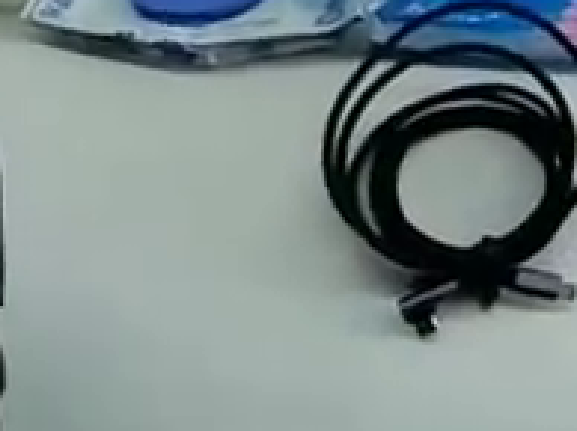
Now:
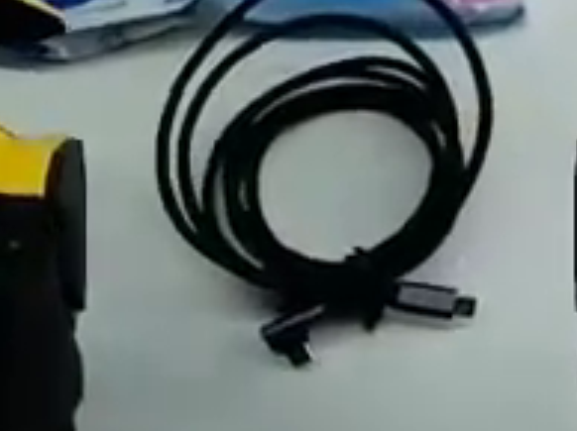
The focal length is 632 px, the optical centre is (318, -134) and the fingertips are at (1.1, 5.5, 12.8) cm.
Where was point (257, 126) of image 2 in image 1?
[399, 133]
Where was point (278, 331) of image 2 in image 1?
[412, 304]
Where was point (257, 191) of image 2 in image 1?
[395, 187]
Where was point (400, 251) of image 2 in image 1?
[518, 242]
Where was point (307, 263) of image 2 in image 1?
[440, 247]
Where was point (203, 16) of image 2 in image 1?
[349, 38]
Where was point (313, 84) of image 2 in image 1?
[450, 103]
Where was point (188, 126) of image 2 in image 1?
[347, 130]
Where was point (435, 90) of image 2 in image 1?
[556, 116]
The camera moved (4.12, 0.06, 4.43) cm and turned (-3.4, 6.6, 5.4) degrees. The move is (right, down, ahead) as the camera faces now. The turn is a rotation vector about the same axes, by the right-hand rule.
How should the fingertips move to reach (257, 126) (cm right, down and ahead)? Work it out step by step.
Same point in image 1: (399, 133)
Lens distortion: too large to triangulate
Estimated depth ≈ 23.4 cm
Right of the camera ≈ -2.4 cm
Down from the camera ≈ 10.3 cm
From the fingertips = (right, down, depth) - fingertips = (-2.4, 10.3, 23.4) - (1.1, 5.5, 12.8) = (-3.5, 4.8, 10.6) cm
Between the fingers? no
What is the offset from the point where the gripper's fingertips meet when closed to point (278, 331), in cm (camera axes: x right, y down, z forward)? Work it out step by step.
Same point in image 1: (412, 304)
Lens distortion: too large to triangulate
Estimated depth ≈ 16.2 cm
Right of the camera ≈ -1.3 cm
Down from the camera ≈ 14.9 cm
From the fingertips = (right, down, depth) - fingertips = (-1.3, 14.9, 16.2) - (1.1, 5.5, 12.8) = (-2.4, 9.4, 3.4) cm
Between the fingers? no
